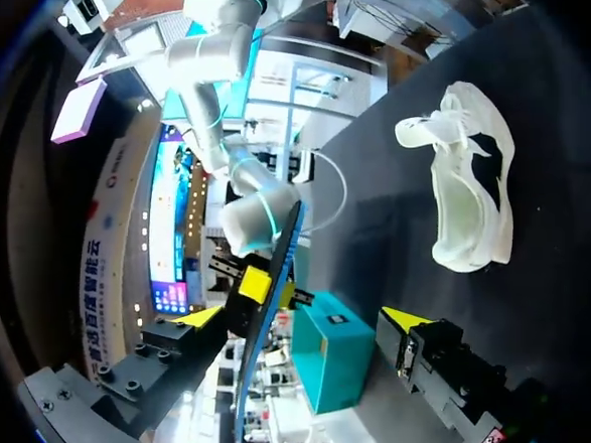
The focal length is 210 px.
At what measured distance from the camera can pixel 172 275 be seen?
6.130 metres

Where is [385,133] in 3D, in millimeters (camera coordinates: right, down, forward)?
(236, -238, 499)

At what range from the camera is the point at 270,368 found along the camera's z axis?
3831mm

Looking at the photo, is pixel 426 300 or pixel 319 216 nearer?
pixel 426 300

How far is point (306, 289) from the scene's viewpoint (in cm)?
110.3

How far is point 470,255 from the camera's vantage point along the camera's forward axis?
0.576 ft

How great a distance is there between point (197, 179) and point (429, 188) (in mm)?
6744

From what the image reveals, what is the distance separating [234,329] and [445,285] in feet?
1.137

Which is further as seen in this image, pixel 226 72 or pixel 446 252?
pixel 226 72

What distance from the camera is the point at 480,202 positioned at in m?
0.166

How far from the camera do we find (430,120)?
0.173m

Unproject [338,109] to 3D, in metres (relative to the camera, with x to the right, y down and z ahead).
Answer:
(0.588, -1.569, 2.635)

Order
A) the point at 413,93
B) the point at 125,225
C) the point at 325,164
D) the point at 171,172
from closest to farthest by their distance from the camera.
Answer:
the point at 413,93 → the point at 325,164 → the point at 125,225 → the point at 171,172

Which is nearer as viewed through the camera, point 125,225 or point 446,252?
point 446,252

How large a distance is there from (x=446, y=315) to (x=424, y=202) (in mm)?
220

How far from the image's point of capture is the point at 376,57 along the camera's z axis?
1550mm

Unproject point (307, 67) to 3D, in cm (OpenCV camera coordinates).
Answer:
(13.3, -193.7, 217.4)

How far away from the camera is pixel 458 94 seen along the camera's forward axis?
0.655 feet

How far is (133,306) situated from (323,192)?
6832mm

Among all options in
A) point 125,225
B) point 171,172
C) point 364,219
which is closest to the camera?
point 364,219

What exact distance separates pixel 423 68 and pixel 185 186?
681.5 cm

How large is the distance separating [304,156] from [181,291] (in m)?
6.047

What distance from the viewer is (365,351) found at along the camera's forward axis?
460 millimetres
